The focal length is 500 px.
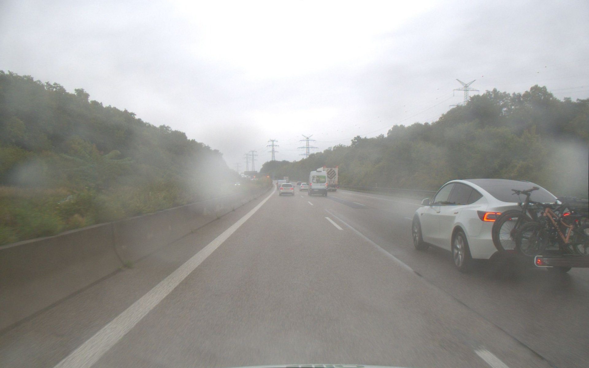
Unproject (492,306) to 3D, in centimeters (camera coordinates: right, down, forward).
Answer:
(246, 153, 630)

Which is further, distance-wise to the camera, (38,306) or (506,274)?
(506,274)

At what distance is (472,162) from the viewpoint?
42389 mm

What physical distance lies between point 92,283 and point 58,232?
950mm

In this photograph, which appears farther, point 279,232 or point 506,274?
point 279,232

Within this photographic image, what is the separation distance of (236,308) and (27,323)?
2281 mm

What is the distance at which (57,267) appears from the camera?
249 inches

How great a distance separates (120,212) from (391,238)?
7570 mm

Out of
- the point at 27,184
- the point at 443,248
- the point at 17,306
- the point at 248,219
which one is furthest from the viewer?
the point at 27,184

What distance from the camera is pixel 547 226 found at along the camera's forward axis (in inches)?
245

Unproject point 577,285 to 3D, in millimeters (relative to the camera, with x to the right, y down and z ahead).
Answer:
(3413, 1226, 6074)

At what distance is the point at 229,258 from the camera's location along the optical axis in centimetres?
1009

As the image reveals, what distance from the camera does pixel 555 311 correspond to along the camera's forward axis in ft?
20.7

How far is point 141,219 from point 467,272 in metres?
6.39

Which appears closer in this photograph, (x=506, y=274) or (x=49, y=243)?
(x=49, y=243)

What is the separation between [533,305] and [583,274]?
0.72 metres

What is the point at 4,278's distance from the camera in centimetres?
524

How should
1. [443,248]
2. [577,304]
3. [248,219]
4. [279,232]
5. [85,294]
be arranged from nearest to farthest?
[577,304] < [85,294] < [443,248] < [279,232] < [248,219]

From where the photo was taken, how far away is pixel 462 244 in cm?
877

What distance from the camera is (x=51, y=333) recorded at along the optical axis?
5.10 m

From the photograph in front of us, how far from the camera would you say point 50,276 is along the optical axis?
6351 mm

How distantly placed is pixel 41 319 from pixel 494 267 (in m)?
5.70

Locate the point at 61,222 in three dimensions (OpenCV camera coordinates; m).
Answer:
(-3.29, 0.55, 6.84)
